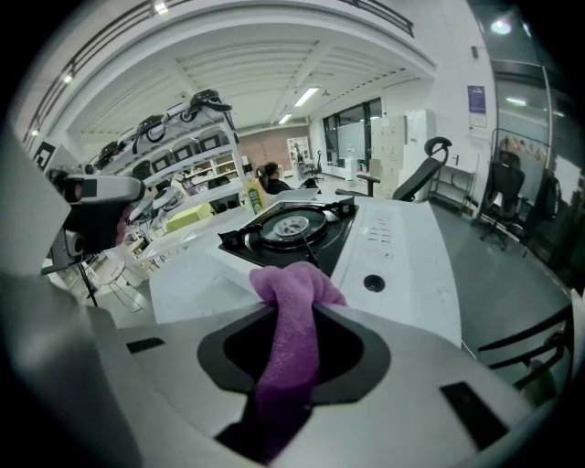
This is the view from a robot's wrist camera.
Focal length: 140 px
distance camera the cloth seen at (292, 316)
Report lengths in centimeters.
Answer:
Approx. 7.5 centimeters.
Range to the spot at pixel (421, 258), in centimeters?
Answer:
Approx. 22.2 centimeters.
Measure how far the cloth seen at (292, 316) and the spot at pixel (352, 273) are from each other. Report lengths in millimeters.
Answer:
Approx. 95 millimeters.
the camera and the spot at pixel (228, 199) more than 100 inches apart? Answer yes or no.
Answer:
No.
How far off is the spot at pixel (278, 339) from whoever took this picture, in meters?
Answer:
Approx. 0.073 meters.
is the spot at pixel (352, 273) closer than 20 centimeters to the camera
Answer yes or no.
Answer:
Yes.
